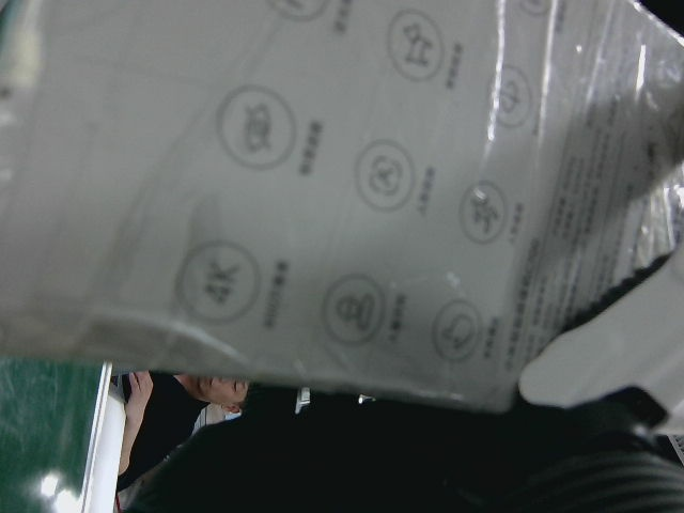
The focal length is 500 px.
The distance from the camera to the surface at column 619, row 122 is 9.3 cm.
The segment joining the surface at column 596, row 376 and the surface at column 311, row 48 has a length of 6.6 cm.
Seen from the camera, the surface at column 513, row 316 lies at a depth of 8.6 cm.
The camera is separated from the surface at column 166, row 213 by 6.9 cm.
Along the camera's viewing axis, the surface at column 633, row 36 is 9.4 cm out.
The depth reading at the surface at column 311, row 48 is 7.6 cm.
